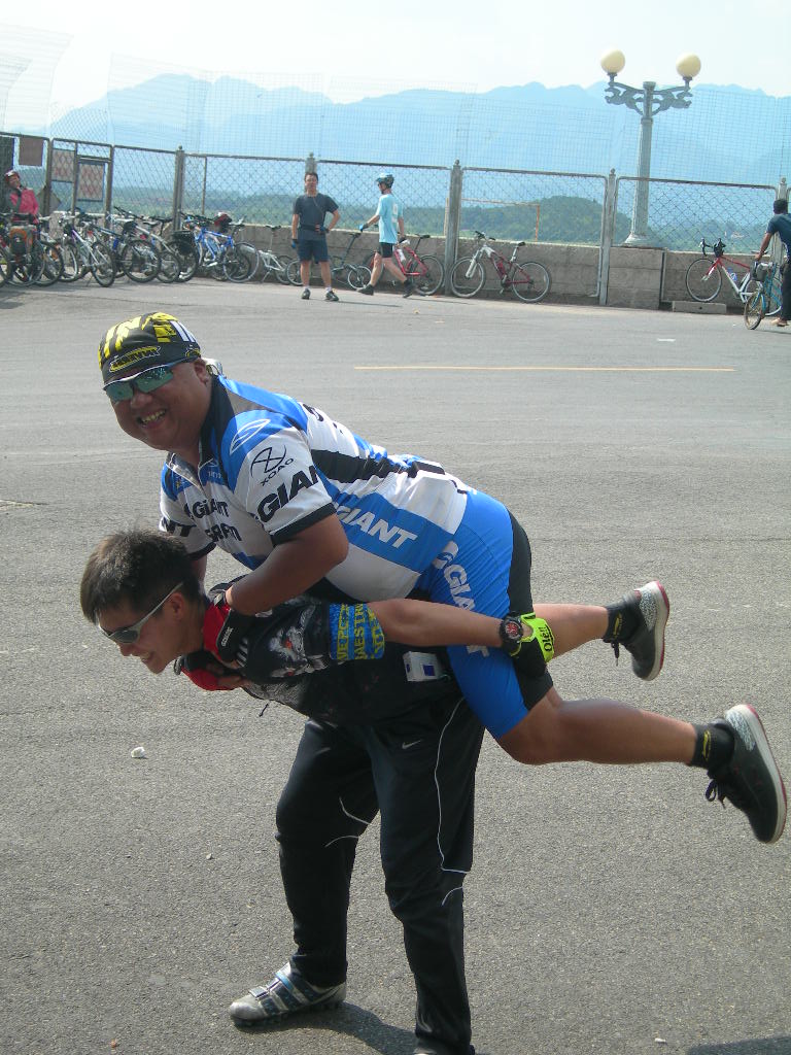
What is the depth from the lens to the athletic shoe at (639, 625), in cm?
475.0
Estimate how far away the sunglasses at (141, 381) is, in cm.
385.0
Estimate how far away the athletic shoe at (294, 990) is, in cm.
444.3
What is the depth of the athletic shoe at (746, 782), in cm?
438.0
